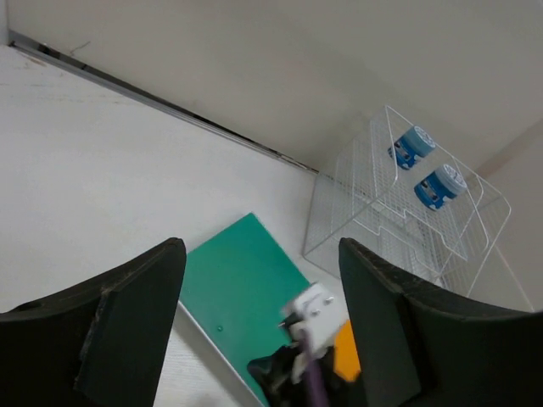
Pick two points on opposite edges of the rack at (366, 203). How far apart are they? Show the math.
Real size ≈ 51.8 cm
Edges: (322, 171), (488, 254)
Size in the image = √((488 - 322)² + (254 - 171)²) = 186 px
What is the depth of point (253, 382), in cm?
46.2
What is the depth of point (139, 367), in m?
0.100
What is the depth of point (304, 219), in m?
0.748
